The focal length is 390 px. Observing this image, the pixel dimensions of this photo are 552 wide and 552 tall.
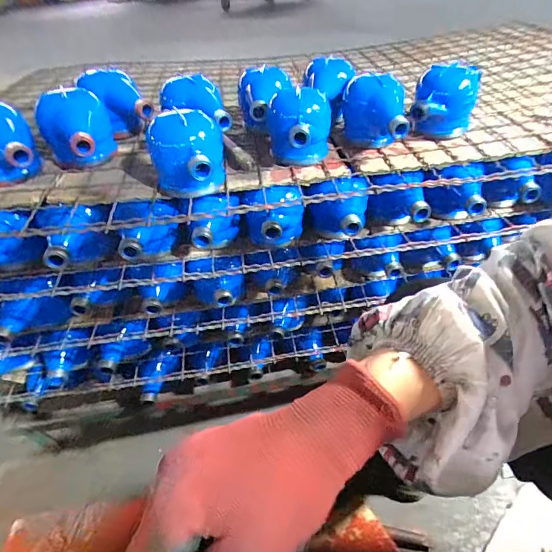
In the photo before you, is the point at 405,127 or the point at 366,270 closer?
the point at 405,127

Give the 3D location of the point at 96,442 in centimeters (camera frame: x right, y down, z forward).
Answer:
(-32.7, 30.5, 74.4)

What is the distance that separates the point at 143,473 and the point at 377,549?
1.308 feet

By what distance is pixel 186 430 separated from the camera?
752mm

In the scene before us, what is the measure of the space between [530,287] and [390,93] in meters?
0.35

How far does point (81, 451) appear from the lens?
731 mm

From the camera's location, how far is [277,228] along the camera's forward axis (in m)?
0.47

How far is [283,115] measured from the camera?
0.49 metres

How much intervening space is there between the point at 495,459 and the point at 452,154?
0.42 metres

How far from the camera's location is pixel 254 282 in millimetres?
607

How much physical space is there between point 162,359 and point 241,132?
1.266 feet

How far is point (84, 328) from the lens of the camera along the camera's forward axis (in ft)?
1.93

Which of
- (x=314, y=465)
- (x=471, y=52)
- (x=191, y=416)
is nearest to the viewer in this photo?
(x=314, y=465)

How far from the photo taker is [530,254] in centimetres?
24.8

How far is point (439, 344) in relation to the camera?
217mm

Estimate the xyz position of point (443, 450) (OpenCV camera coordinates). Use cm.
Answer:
(9.2, 9.5, 20.8)

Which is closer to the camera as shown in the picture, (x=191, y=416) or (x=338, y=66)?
(x=338, y=66)

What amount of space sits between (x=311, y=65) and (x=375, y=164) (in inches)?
8.61

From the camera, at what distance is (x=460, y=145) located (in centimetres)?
52.2

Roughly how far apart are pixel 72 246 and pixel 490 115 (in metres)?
0.63

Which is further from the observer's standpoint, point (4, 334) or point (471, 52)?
point (471, 52)

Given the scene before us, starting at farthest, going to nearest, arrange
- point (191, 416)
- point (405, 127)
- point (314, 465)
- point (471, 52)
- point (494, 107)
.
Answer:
point (471, 52), point (191, 416), point (494, 107), point (405, 127), point (314, 465)

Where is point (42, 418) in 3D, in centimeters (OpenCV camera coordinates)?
(-39.0, 23.8, 68.5)
